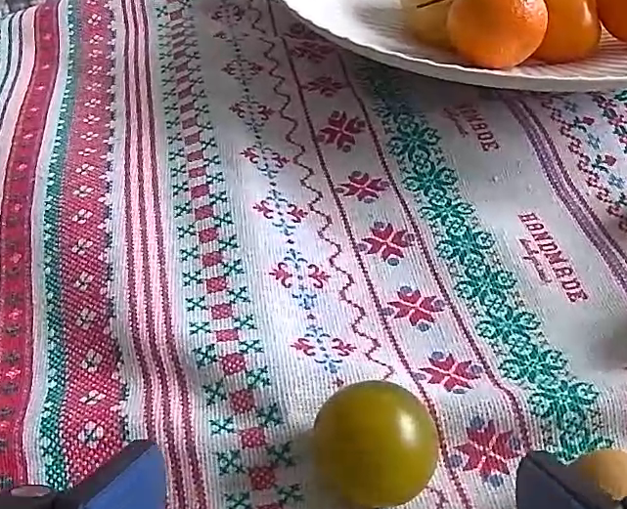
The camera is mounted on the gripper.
Prompt: Where in the image do you see the green tomato, and how far from the camera (in inches)?
Response: (377, 445), 6.0 in

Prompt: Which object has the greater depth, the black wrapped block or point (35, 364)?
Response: I can't answer that: there isn't a black wrapped block in the photo.

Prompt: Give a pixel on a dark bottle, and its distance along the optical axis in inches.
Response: This image doesn't seem to have a dark bottle in it.

